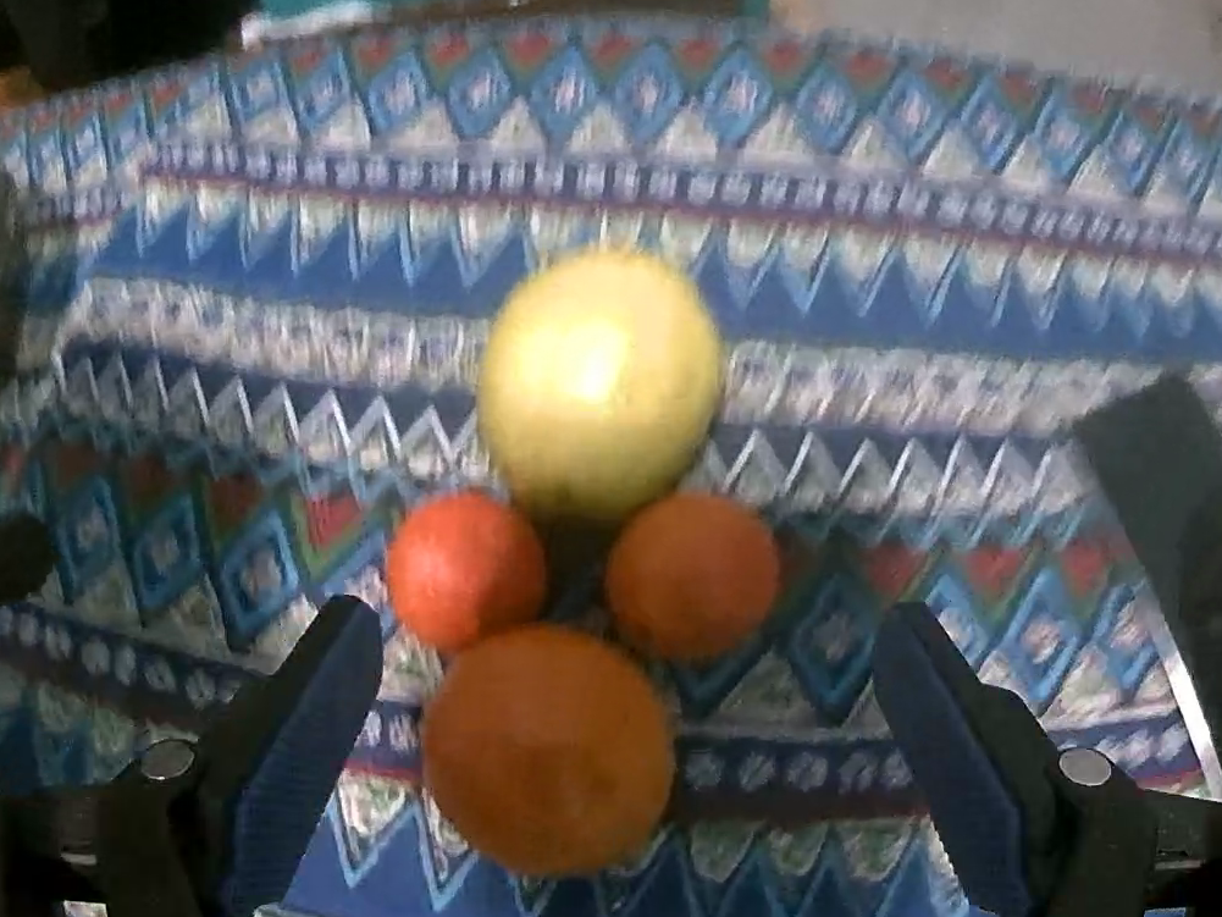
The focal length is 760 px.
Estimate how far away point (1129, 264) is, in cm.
26.3
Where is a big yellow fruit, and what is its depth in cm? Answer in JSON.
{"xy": [606, 355], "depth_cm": 19.3}
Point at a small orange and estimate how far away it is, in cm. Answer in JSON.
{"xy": [463, 559], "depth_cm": 18.9}
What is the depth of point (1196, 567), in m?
0.202
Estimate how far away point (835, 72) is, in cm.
28.6
